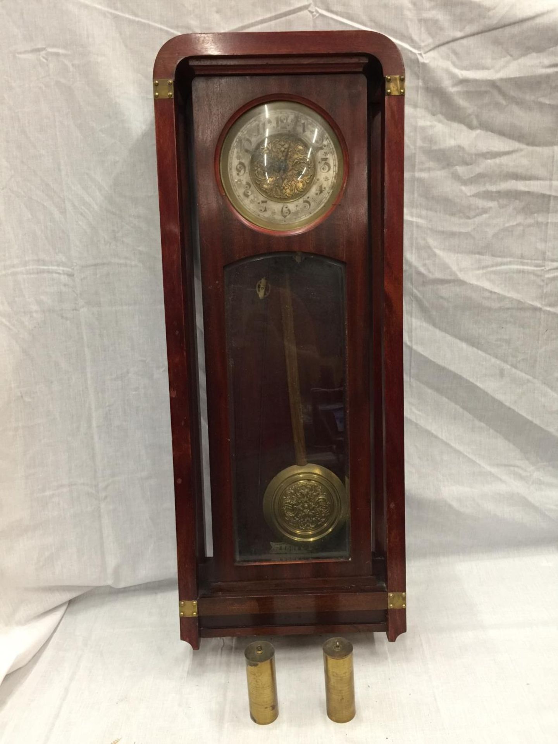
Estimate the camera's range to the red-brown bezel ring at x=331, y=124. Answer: approx. 147.2 cm
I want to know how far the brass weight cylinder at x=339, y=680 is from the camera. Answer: approx. 143.5 cm
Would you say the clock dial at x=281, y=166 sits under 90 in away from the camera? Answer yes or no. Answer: yes
